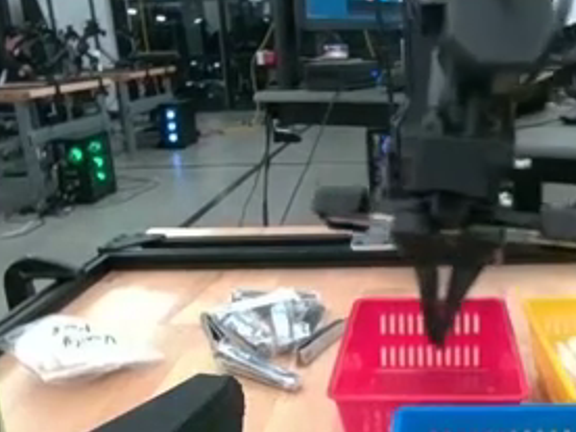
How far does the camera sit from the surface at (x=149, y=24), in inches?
approx. 223.4 inches
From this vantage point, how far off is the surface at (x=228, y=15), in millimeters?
approx. 5572 millimeters
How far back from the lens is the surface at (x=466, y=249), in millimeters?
approx. 420 millimeters
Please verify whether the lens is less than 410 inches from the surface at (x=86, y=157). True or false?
true
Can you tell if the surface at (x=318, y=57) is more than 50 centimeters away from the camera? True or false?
true
